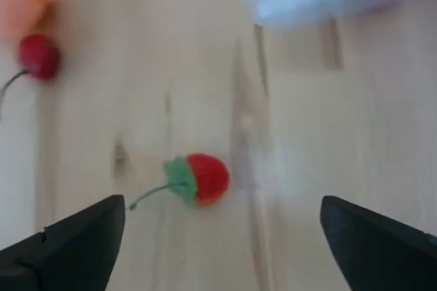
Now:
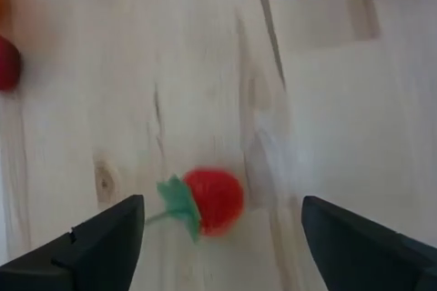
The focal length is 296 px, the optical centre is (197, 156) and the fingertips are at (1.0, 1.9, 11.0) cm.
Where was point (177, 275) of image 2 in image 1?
[171, 235]
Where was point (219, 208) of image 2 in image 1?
[210, 185]
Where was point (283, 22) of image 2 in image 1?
[272, 48]
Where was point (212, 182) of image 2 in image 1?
[206, 164]
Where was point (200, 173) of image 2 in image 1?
[198, 156]
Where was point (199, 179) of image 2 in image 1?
[197, 160]
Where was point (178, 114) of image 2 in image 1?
[184, 110]
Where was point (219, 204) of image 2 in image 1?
[210, 181]
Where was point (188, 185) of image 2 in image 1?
[188, 164]
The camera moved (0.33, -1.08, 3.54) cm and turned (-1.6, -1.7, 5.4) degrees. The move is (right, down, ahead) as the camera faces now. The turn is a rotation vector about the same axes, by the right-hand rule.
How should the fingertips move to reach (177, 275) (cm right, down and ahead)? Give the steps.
Match in image 1: (171, 235)
Lens distortion: small
Without the rotation = (171, 235) rotated by (1.6, 1.7, -5.4) degrees = (187, 228)
Disparity in y = 228 − 275 = -47 px
Pixels from centre = 228 − 156 = 72 px
Depth = (focal length × move down − pixels from centre × move ahead) / disparity = (296 × (-1.08) − 72 × 3.54) / (-47) = (-319.68 − 254.88) / (-47) = -574.56 / (-47) = 12.2 cm
Right of the camera = (x − centre x) × depth / focal length = (177 − 197) × 12.2 / 296 = -0.8 cm
Down from the camera = (y − centre y) × depth / focal length = (275 − 156) × 12.2 / 296 = 4.9 cm
From the fingertips = (right, down, depth) − fingertips = (-0.8, 4.9, 12.2) − (1.0, 1.9, 11.0) = (-1.8, 3.0, 1.2) cm
Would closing now pinch that exact spot? no
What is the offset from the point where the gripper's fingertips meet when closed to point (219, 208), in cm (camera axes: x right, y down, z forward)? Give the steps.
Match in image 1: (210, 185)
Lens distortion: small
Without the rotation = (210, 185) rotated by (1.6, 1.7, -5.4) degrees = (221, 175)
Disparity in y = 175 − 208 = -33 px
Pixels from centre = 175 − 156 = 19 px
Depth = (focal length × move down − pixels from centre × move ahead) / disparity = (296 × (-1.08) − 19 × 3.54) / (-33) = (-319.68 − 67.26) / (-33) = -386.94 / (-33) = 11.7 cm
Right of the camera = (x − centre x) × depth / focal length = (219 − 197) × 11.7 / 296 = 0.9 cm
Down from the camera = (y − centre y) × depth / focal length = (208 − 156) × 11.7 / 296 = 2.1 cm
From the fingertips = (right, down, depth) − fingertips = (0.9, 2.1, 11.7) − (1.0, 1.9, 11.0) = (-0.1, 0.2, 0.7) cm
Would closing now pinch that exact spot? maybe
